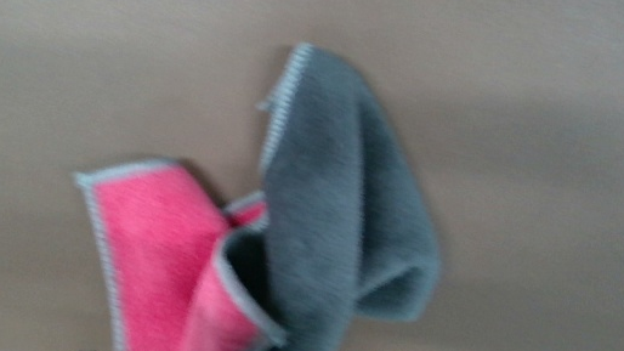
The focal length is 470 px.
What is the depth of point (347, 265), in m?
0.19
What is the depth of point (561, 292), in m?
0.23
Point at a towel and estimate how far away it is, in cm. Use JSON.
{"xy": [237, 301], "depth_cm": 17.2}
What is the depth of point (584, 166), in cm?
20.8
